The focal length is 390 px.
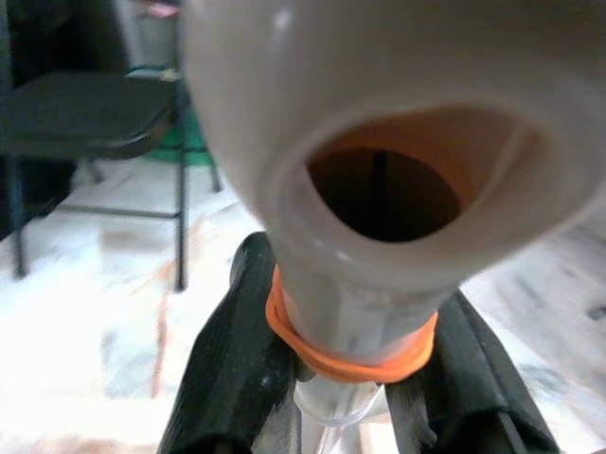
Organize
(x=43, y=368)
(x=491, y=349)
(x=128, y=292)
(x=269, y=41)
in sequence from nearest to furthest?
(x=269, y=41) < (x=491, y=349) < (x=43, y=368) < (x=128, y=292)

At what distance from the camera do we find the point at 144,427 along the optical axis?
76.3 centimetres

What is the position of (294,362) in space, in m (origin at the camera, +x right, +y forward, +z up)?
(-0.002, 0.064, -0.022)

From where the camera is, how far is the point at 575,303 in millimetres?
992

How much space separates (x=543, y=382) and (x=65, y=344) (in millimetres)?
1072

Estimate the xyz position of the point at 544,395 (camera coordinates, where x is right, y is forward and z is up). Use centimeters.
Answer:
(50.5, 82.2, -36.1)

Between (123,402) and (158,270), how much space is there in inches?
13.74

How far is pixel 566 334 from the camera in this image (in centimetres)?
92.4

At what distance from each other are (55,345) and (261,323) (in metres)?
1.028

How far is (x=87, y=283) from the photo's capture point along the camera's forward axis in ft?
3.308

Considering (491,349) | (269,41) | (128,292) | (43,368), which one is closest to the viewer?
(269,41)

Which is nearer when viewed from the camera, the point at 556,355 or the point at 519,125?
the point at 519,125

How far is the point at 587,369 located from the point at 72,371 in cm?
113.8

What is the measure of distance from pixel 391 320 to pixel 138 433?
0.869m

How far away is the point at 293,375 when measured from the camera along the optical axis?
6.2 cm

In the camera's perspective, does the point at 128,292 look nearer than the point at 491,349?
No

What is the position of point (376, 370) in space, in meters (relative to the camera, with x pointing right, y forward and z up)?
(0.011, 0.062, -0.023)

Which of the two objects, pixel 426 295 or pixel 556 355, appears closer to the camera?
pixel 426 295

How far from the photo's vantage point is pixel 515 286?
3.372 feet

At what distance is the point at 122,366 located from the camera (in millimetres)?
849

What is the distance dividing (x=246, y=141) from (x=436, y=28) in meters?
0.026

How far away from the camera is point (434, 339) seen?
65 millimetres

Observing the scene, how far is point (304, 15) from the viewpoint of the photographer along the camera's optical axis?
4.3 centimetres
